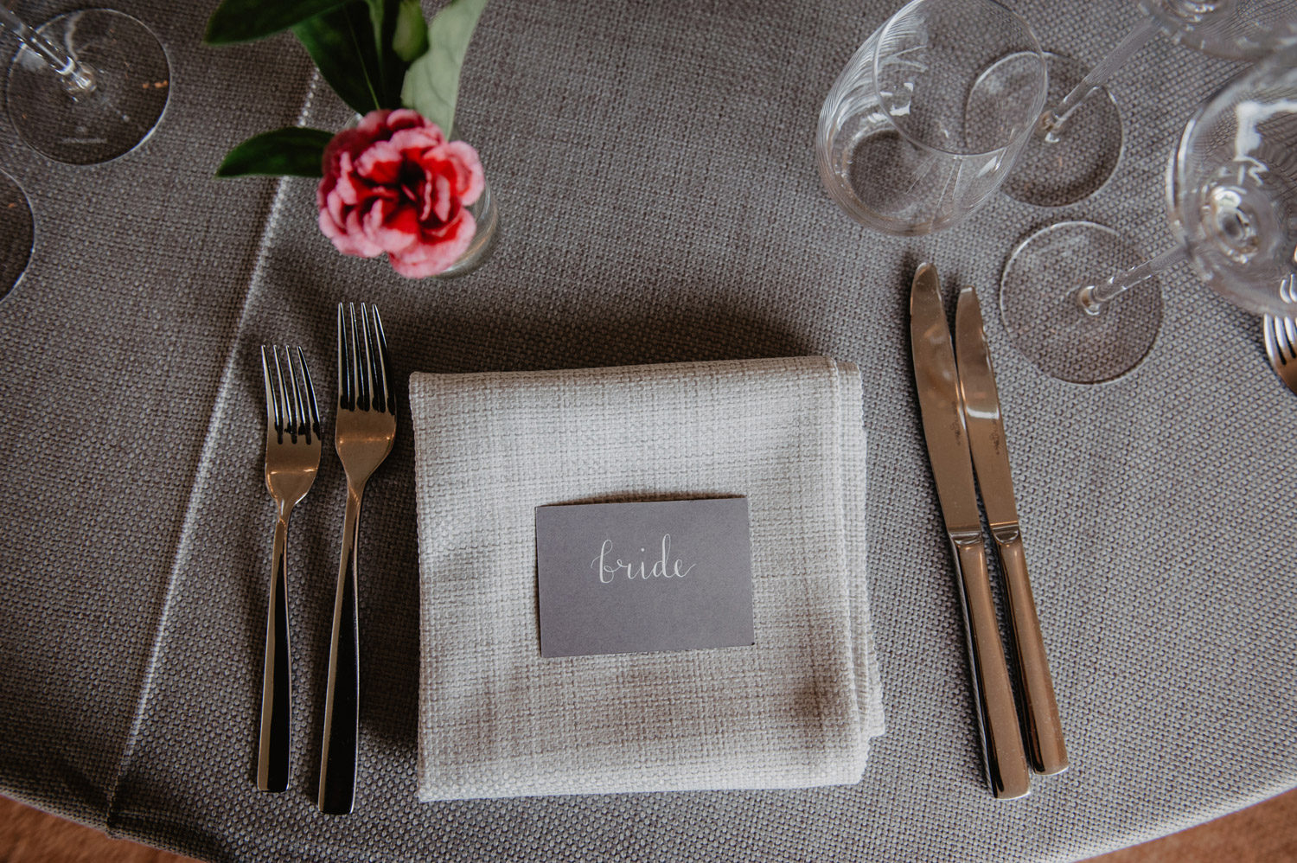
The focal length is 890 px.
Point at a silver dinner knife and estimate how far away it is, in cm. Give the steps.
Pixel: (964, 536)
Endpoints: (921, 267), (1011, 797)
Size in the image = sqrt((1011 - 921)^2 + (797 - 267)^2) = 538 px
True size ≈ 23.2 cm
Distance from the camera = focal length * true size / size in the image = 890 * 23.2 / 538 = 38.4 cm
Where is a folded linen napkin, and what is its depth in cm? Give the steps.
Pixel: (663, 692)
Endpoints: (422, 606), (861, 552)
Size in the image = sqrt((861 - 422)^2 + (606 - 552)^2) = 442 px
True size ≈ 18.0 cm
Distance from the camera = focal length * true size / size in the image = 890 * 18.0 / 442 = 36.2 cm
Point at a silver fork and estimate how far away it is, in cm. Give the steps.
Pixel: (360, 463)
Endpoints: (334, 813), (368, 306)
Size in the image = sqrt((368 - 334)^2 + (813 - 306)^2) = 508 px
True size ≈ 22.0 cm
Distance from the camera = focal length * true size / size in the image = 890 * 22.0 / 508 = 38.5 cm
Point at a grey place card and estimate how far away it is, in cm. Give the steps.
Pixel: (645, 575)
Endpoints: (539, 580), (751, 570)
Size in the image = sqrt((751 - 539)^2 + (580 - 570)^2) = 212 px
True size ≈ 8.6 cm
Distance from the camera = focal length * true size / size in the image = 890 * 8.6 / 212 = 36.1 cm
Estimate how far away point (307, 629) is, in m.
0.380
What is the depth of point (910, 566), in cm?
38.8
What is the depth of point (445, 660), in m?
0.355
